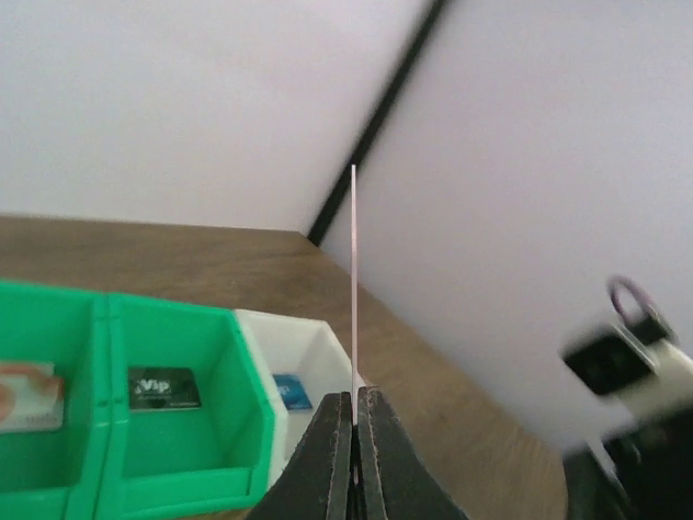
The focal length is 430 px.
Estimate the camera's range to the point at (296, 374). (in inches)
20.6 in
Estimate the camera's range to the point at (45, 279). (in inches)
18.5 in
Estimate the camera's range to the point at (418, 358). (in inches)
28.7 in
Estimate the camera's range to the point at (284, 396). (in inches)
19.0 in
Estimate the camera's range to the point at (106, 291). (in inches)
19.7 in
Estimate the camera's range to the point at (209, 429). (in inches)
15.7 in
